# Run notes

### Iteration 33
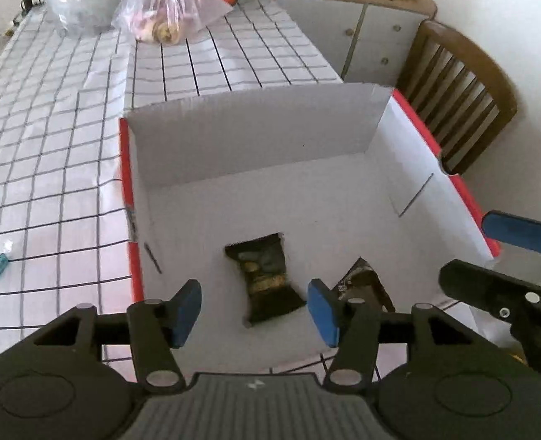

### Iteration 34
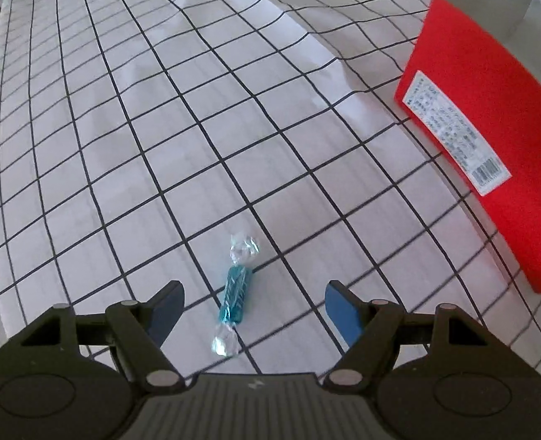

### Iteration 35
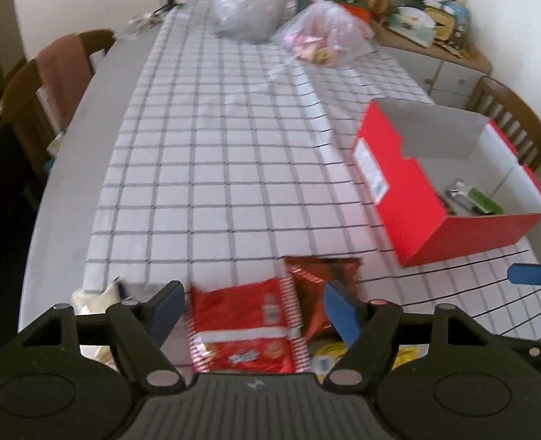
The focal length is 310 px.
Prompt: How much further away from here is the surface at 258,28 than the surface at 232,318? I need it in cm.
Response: 40.7cm.

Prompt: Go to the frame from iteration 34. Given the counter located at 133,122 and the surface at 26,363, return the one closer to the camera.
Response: The surface at 26,363.

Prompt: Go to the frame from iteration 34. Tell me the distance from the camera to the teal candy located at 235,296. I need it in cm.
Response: 17.3cm.

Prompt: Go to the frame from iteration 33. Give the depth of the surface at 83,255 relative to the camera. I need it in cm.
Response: 27.1cm.

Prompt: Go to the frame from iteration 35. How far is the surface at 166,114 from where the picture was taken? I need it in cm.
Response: 48.0cm.

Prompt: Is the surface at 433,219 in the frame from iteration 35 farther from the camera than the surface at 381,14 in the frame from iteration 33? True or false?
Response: False.

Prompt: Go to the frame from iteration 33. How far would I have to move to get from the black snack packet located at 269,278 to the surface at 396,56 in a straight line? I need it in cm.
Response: 98.6cm.

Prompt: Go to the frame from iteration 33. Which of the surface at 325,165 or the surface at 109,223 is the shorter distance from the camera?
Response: The surface at 109,223.

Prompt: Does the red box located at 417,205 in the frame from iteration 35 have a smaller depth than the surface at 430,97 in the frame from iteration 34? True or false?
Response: False.

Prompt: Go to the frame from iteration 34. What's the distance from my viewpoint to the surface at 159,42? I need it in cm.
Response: 25.2cm.

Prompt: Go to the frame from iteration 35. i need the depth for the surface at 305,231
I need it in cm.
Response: 37.7cm.

